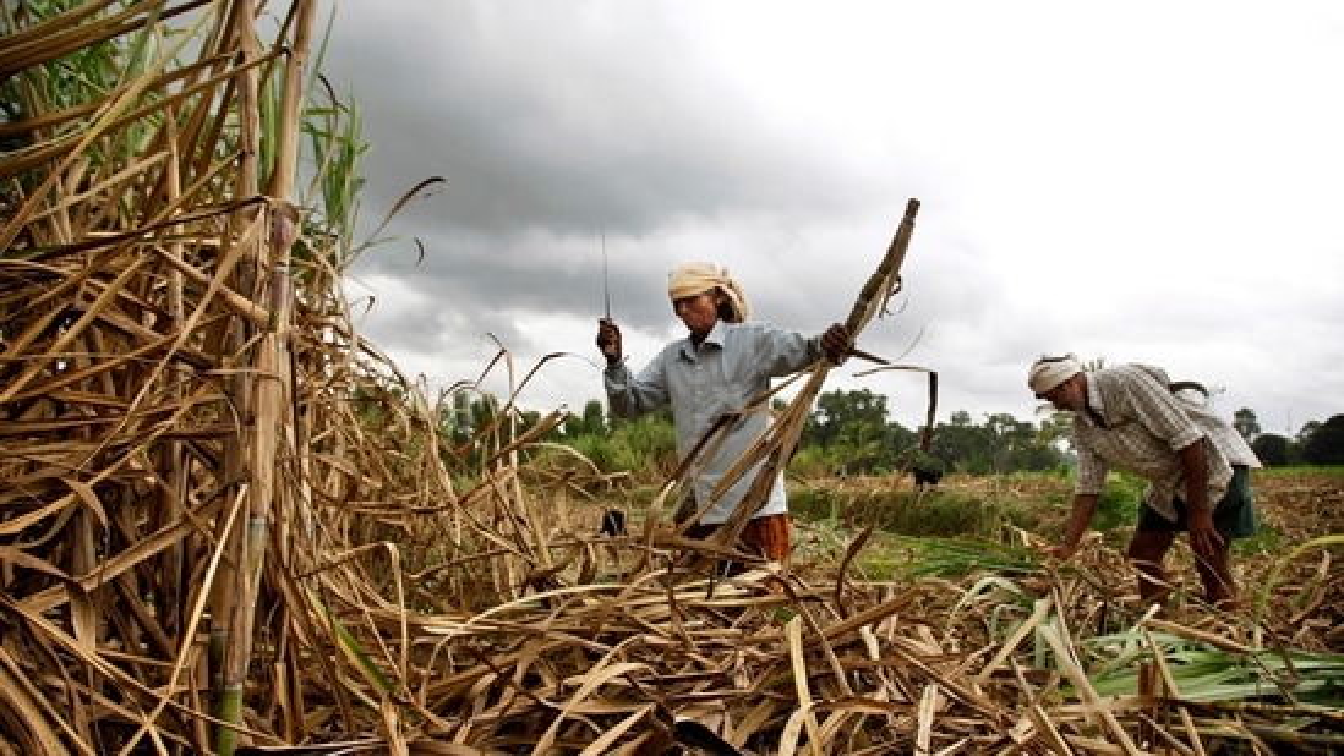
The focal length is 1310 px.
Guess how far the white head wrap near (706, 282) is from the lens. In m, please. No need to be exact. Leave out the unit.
4.18
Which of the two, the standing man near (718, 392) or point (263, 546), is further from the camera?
standing man near (718, 392)
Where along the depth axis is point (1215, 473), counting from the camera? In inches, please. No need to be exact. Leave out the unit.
174
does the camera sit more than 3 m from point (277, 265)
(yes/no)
No.
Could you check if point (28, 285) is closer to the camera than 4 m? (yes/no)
Yes.
